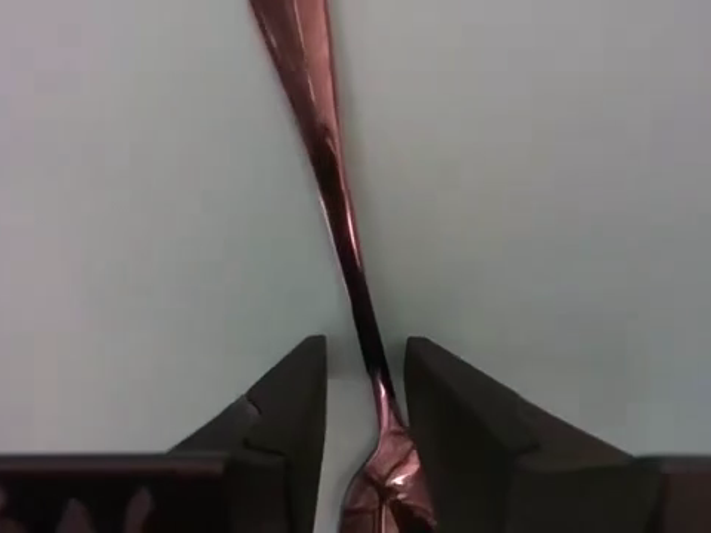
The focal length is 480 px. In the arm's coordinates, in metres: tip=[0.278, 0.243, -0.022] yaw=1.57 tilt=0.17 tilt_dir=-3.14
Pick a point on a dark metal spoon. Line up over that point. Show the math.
Dark metal spoon: pixel (338, 193)
Going straight down, the gripper lands at: (367, 354)
Gap right in the image ≈ -0.007 m
Gap up in the image ≈ 0.036 m
Image right, in the arm's axes = (cos(yaw), sin(yaw)) = (cos(1.57), sin(1.57)) = (0.001, 1.000)
Image up, in the arm's axes = (-sin(yaw), cos(yaw)) = (-1.000, 0.001)
Move = gap right × image right + gap up × image up = -0.007 × (0.001, 1.000) + 0.036 × (-1.000, 0.001) = (-0.036, -0.007) m
New position = tip + move = (0.278, 0.243) + (-0.036, -0.007) = (0.242, 0.236) m
Length of the move = √((-0.036)² + (-0.007)²) = 0.037 m
Lined up before the move (within 0.02 m)? 0.037 ≥ 0.02, so no
